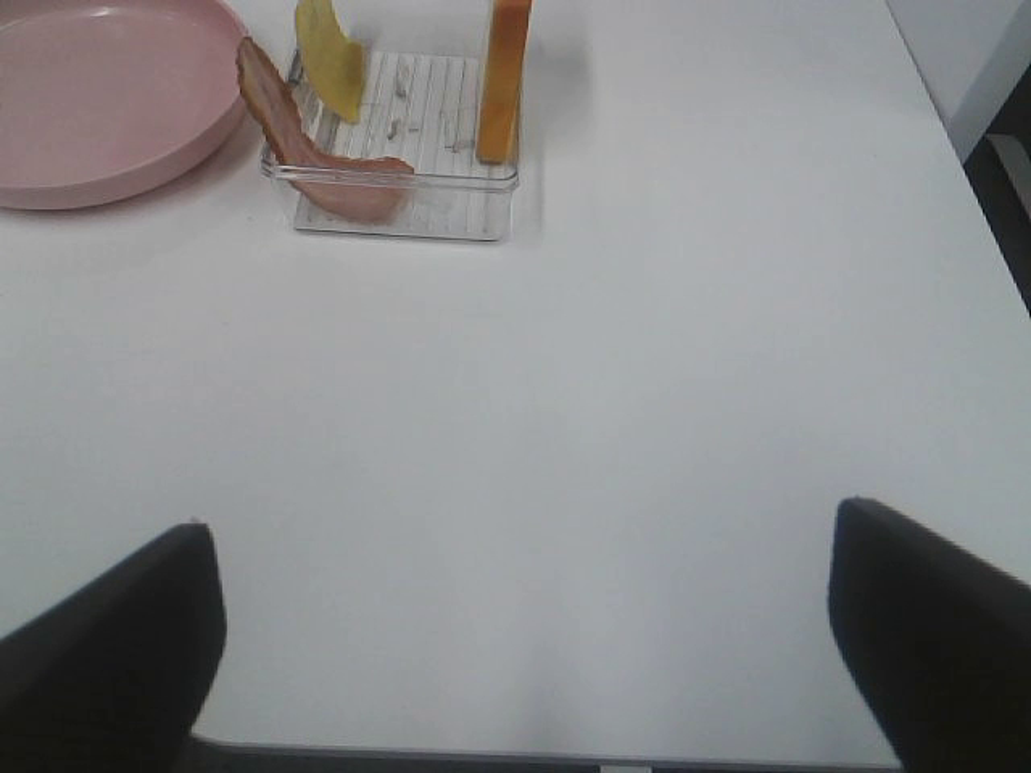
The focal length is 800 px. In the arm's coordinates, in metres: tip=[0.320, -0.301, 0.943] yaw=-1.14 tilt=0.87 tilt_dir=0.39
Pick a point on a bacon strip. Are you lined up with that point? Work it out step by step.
Bacon strip: pixel (263, 89)
Where the gripper would land if it went straight down: (472, 711)
Error right in the picture ≈ -0.113 m
Error up in the picture ≈ 0.284 m
Picture right, in the arm's axes = (cos(yaw), sin(yaw)) = (cos(-1.14), sin(-1.14)) = (0.418, -0.909)
Picture up, in the arm's axes = (-sin(yaw), cos(yaw)) = (0.909, 0.418)
Move = error right · picture right + error up · picture up = -0.113 · (0.418, -0.909) + 0.284 · (0.909, 0.418) = (0.211, 0.221) m
Goal = tip + move = (0.320, -0.301) + (0.211, 0.221) = (0.531, -0.080) m
Distance to move = √(0.211² + 0.221²) = 0.306 m
Lined up (within 0.02 m)? 0.306 ≥ 0.02, so no
